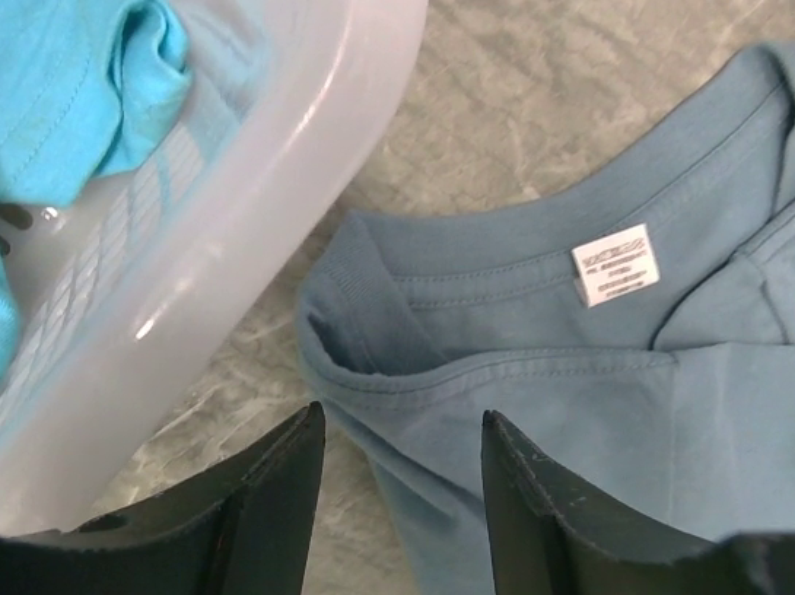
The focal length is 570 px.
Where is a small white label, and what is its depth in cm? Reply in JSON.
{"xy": [616, 263], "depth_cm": 19.3}
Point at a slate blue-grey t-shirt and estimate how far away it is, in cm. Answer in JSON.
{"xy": [719, 394], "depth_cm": 22.5}
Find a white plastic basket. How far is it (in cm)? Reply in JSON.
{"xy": [245, 190], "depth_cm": 7.0}
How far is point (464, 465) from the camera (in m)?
0.20
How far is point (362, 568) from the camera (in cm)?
20.8
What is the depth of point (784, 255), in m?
0.21
